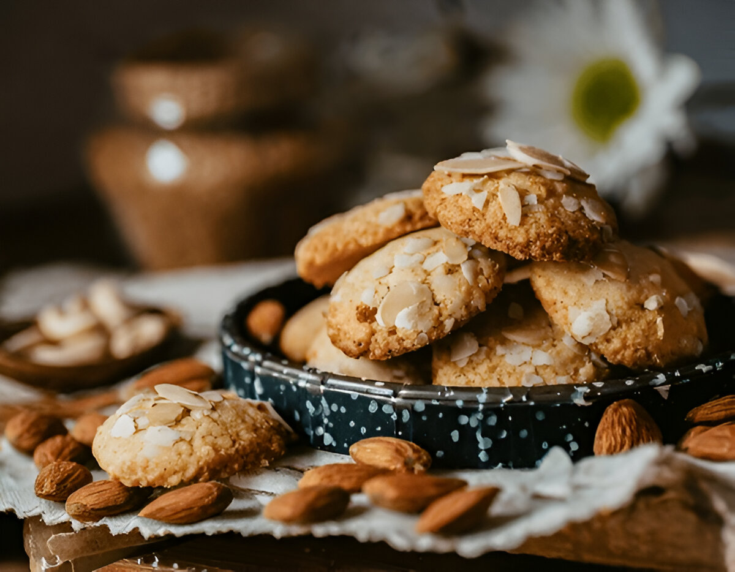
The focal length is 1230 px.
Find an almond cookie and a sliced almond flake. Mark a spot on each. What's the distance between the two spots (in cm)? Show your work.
Almond cookie: at (187, 436), depth ≈ 29.1 cm
Sliced almond flake: at (477, 165), depth ≈ 29.1 cm
Difference in the image plane ≈ 9.4 cm
Depth difference = 29.1 - 29.1 = 0.0 cm
Straight-line distance = sqrt(difference in the image plane^2 + depth difference^2) = sqrt(9.4^2 + 0.0^2) = 9.4 cm
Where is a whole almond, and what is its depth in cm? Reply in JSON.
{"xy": [408, 490], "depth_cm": 26.5}
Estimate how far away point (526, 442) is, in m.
0.282
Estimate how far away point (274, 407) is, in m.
0.312
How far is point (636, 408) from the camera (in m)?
0.279
